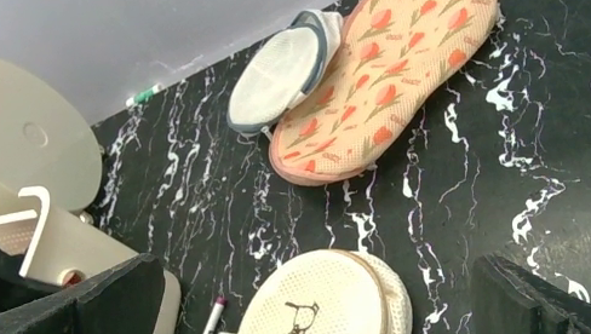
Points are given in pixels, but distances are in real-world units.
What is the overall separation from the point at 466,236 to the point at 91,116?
2.615 ft

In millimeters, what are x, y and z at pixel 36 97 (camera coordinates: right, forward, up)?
(-381, 823, 102)

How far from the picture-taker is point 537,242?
411 mm

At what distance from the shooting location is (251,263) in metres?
0.586

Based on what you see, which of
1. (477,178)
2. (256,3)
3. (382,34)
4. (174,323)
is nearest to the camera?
(477,178)

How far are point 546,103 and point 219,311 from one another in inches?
15.52

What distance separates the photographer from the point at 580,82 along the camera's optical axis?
46.9 cm

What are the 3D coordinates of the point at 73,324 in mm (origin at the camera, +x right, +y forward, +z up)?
(-42, 101, -30)

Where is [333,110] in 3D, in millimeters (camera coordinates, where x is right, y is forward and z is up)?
(46, 613, 64)

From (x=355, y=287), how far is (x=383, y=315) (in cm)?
3.8

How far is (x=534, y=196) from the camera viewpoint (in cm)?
43.4

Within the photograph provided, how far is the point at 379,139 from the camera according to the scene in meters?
0.525

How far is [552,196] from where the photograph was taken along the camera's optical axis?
0.424 meters

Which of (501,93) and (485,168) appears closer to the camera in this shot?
(485,168)

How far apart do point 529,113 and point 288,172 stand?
24.7 cm

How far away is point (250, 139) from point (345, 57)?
0.169 metres

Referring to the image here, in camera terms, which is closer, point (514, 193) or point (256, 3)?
point (514, 193)

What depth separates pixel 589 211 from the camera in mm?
400

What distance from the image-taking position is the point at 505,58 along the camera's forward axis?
53.6 centimetres

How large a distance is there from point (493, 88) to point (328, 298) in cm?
26.9

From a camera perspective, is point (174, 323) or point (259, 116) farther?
point (259, 116)

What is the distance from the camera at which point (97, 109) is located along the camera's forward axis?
40.03 inches

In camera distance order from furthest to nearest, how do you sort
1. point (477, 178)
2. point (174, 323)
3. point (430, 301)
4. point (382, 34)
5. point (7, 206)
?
point (7, 206) > point (382, 34) > point (174, 323) > point (477, 178) > point (430, 301)
